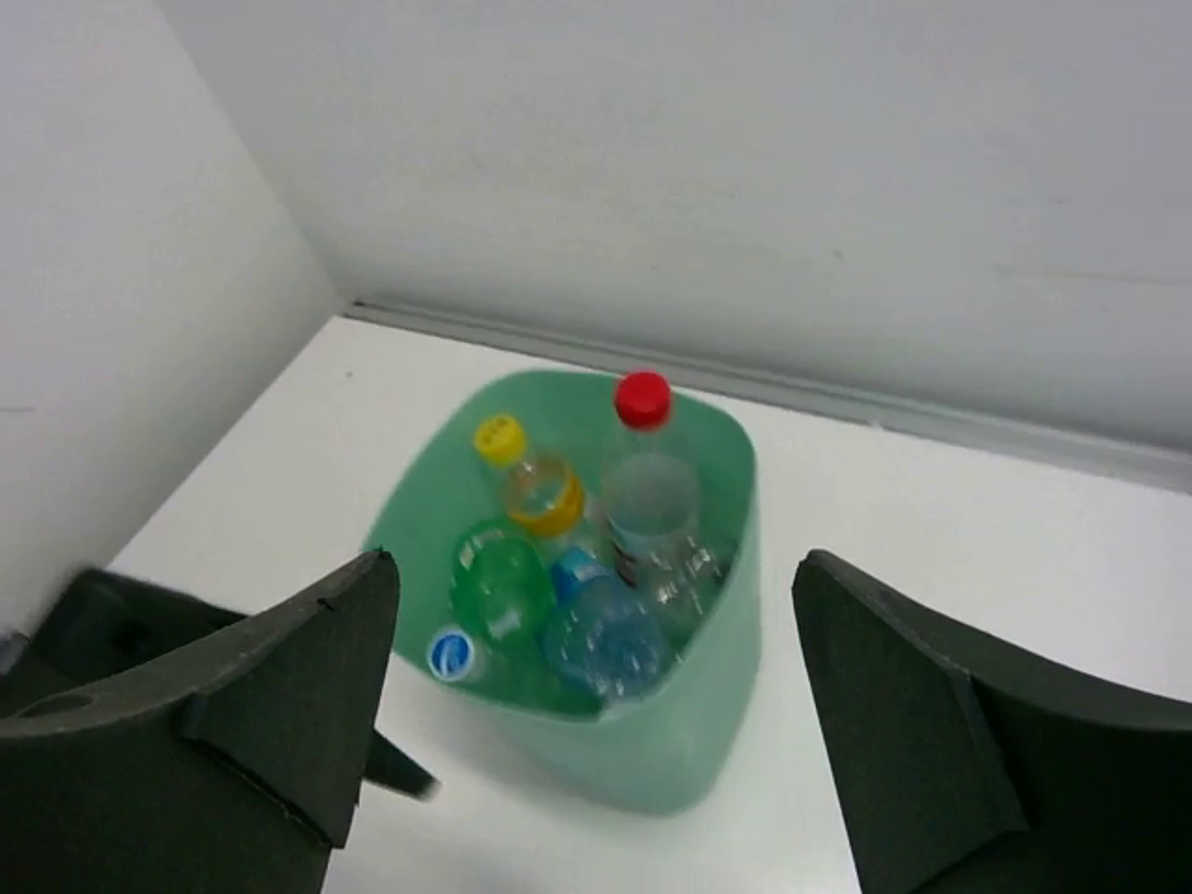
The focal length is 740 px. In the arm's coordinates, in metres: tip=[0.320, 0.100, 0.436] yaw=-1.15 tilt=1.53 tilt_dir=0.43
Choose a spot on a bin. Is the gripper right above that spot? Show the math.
Bin: pixel (652, 755)
Spot straight below the gripper: (757, 890)
Error right in the image ~ -0.040 m
Error up in the image ~ 0.046 m
Image right, in the arm's axes = (cos(yaw), sin(yaw)) = (cos(-1.15), sin(-1.15)) = (0.408, -0.913)
Image up, in the arm's axes = (-sin(yaw), cos(yaw)) = (0.913, 0.408)
Move = error right * image right + error up * image up = -0.040 * (0.408, -0.913) + 0.046 * (0.913, 0.408) = (0.026, 0.055) m
New position = tip + move = (0.320, 0.100) + (0.026, 0.055) = (0.346, 0.155) m
Length of the move = sqrt(0.026**2 + 0.055**2) = 0.061 m
Lined up (within 0.02 m)? 0.061 >= 0.02, so no
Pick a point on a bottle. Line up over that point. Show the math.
Bottle: pixel (652, 485)
Spot straight below the gripper: (757, 890)
Error right in the image ~ -0.023 m
Error up in the image ~ 0.189 m
Image right, in the arm's axes = (cos(yaw), sin(yaw)) = (cos(-1.15), sin(-1.15)) = (0.408, -0.913)
Image up, in the arm's axes = (-sin(yaw), cos(yaw)) = (0.913, 0.408)
Move = error right * image right + error up * image up = -0.023 * (0.408, -0.913) + 0.189 * (0.913, 0.408) = (0.163, 0.098) m
New position = tip + move = (0.320, 0.100) + (0.163, 0.098) = (0.483, 0.198) m
Length of the move = sqrt(0.163**2 + 0.098**2) = 0.190 m
Lined up before the move (within 0.02 m)? 0.190 >= 0.02, so no
